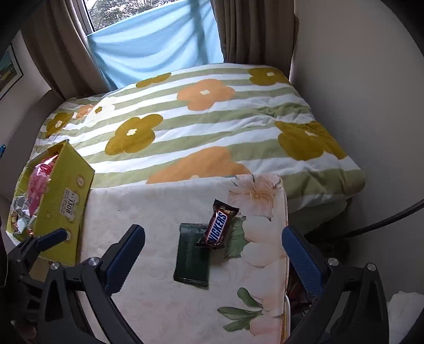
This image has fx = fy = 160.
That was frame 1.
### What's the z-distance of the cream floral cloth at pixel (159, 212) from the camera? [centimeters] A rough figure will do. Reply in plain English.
It's roughly 26cm from the lens.

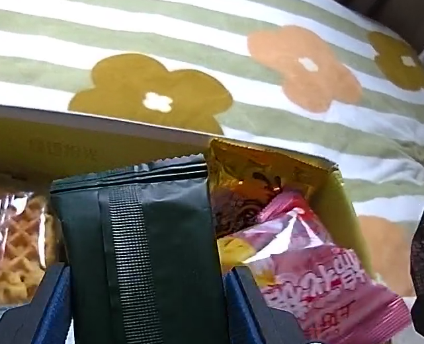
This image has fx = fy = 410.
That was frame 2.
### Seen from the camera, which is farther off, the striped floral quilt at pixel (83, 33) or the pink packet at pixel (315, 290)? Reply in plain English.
The striped floral quilt is further.

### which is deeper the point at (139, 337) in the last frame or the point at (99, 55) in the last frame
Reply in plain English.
I'd go with the point at (99, 55) in the last frame.

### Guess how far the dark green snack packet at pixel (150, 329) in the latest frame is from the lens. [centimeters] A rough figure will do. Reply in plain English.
10cm, roughly.

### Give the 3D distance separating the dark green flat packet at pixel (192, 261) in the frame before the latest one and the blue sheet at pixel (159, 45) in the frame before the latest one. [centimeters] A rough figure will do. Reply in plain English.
Straight line: 140cm.

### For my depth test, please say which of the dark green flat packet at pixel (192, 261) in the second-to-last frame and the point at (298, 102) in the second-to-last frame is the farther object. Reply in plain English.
The point at (298, 102) in the second-to-last frame, by depth.

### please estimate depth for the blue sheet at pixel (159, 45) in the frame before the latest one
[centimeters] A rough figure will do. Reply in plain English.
88cm from the camera.

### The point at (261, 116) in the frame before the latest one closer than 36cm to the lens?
No.

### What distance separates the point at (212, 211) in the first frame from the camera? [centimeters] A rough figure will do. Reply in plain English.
About 25cm.

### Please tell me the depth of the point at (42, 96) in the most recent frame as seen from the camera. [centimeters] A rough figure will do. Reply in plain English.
Around 60cm.

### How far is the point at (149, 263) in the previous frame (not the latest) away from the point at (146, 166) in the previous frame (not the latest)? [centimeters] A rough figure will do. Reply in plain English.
Estimated: 37cm.

